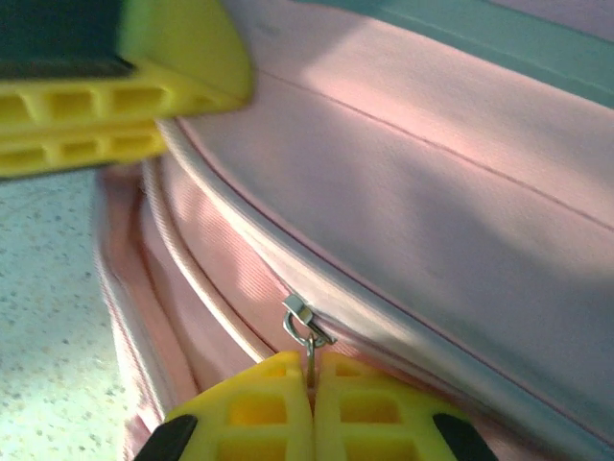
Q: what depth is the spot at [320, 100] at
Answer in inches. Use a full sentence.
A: The estimated depth of the spot at [320, 100] from the camera is 3.4 in.
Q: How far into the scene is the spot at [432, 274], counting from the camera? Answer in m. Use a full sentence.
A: The z-distance from the camera to the spot at [432, 274] is 0.074 m.
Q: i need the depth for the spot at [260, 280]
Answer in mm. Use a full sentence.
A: The camera sees the spot at [260, 280] at a depth of 102 mm.
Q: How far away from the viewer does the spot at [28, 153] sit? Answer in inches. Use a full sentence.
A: The distance from the camera to the spot at [28, 153] is 3.2 in.
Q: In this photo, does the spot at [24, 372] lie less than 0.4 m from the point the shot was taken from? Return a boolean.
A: True
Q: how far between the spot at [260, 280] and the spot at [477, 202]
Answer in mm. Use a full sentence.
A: In the real scene, the spot at [260, 280] and the spot at [477, 202] are separated by 57 mm, point to point.
